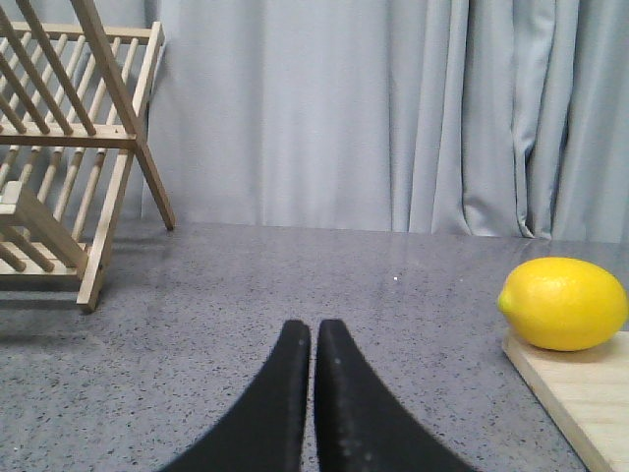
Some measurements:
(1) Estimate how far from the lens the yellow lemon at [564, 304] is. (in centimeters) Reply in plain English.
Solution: The estimated depth of the yellow lemon at [564, 304] from the camera is 31.7 cm.
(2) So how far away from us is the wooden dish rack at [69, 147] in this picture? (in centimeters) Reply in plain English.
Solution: From the viewpoint of this photo, the wooden dish rack at [69, 147] is 49.7 cm away.
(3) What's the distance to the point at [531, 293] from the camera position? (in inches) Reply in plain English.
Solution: The point at [531, 293] has a depth from the camera of 12.8 in.
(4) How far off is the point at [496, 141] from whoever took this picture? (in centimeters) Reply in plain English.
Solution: The depth of the point at [496, 141] is 67.2 cm.
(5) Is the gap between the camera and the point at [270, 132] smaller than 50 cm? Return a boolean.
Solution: false
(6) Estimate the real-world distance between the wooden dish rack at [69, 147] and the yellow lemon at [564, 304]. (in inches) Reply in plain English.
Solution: Taking depth into account, the wooden dish rack at [69, 147] and the yellow lemon at [564, 304] are 18.4 in apart.
